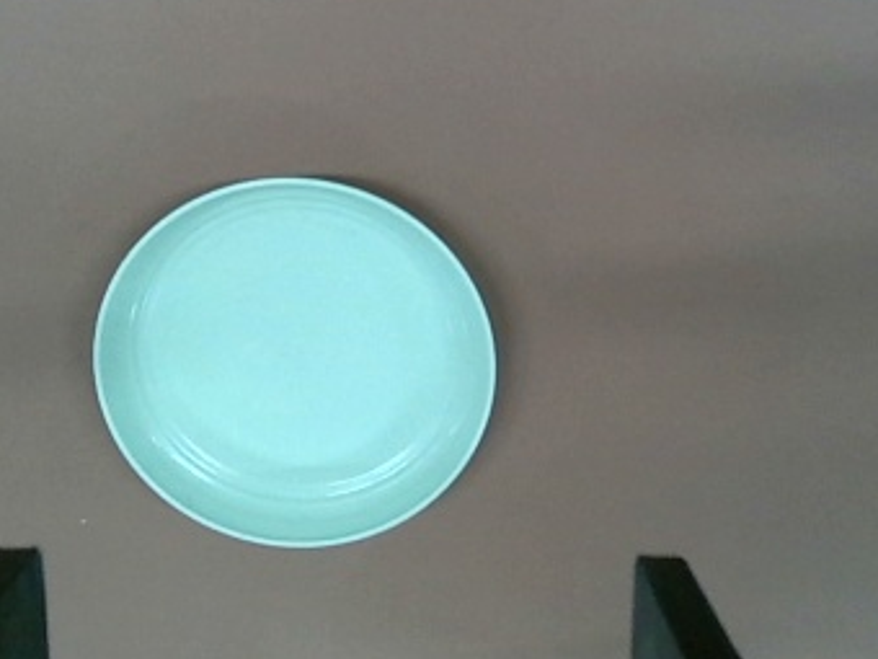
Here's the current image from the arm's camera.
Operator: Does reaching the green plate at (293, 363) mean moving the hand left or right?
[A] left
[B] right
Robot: A
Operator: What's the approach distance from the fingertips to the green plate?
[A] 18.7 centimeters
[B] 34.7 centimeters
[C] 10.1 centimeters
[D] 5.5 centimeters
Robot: B
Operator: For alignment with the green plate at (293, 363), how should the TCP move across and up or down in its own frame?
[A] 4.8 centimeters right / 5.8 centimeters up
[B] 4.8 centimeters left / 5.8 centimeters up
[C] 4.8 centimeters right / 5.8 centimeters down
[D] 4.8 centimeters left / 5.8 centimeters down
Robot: D
